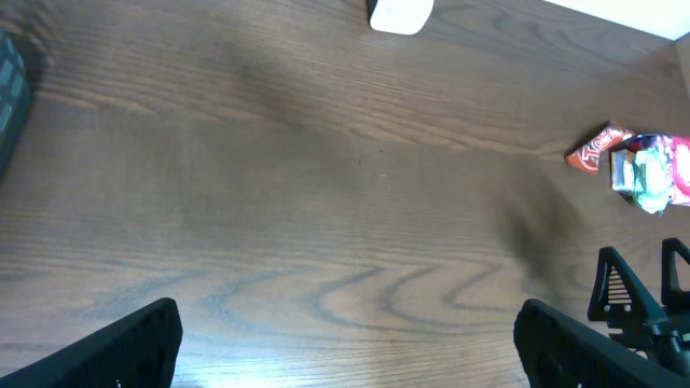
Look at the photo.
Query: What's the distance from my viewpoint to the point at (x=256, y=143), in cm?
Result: 44.6 cm or so.
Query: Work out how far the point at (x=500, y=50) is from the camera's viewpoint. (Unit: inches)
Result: Approximately 24.8 in.
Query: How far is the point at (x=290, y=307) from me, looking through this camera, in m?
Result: Looks like 0.415 m.
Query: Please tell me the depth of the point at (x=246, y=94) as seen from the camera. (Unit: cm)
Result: The camera is 45.7 cm from the point at (x=246, y=94).
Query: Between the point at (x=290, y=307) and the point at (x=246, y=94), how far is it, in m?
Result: 0.276 m
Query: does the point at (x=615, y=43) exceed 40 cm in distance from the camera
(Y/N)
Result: Y
